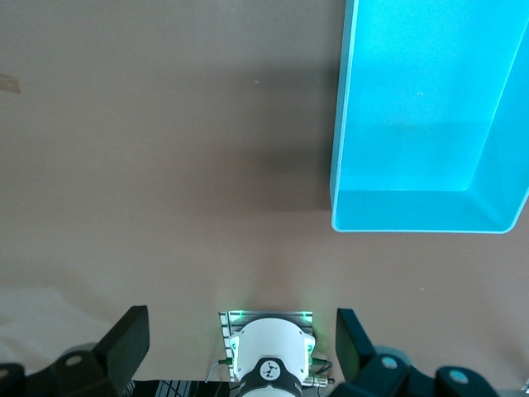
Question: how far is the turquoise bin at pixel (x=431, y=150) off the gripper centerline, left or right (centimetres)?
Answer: Right: 25.9 cm.

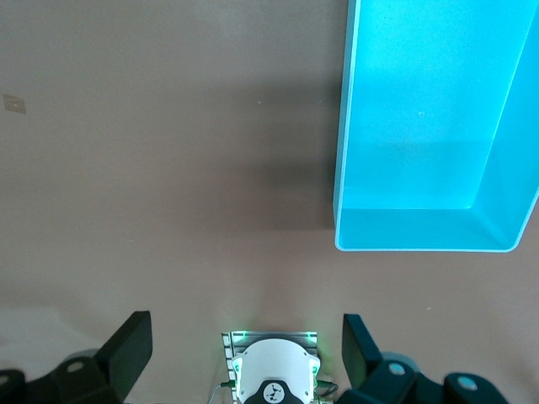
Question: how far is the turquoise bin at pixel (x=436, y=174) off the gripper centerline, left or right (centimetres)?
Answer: Right: 26.3 cm.

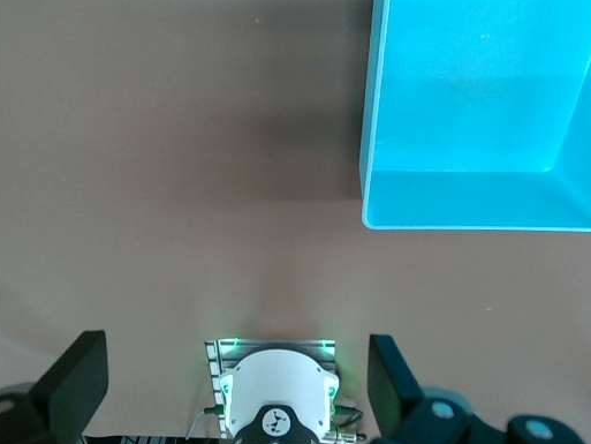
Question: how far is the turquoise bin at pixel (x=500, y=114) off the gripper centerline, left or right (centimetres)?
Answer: Right: 25.9 cm.

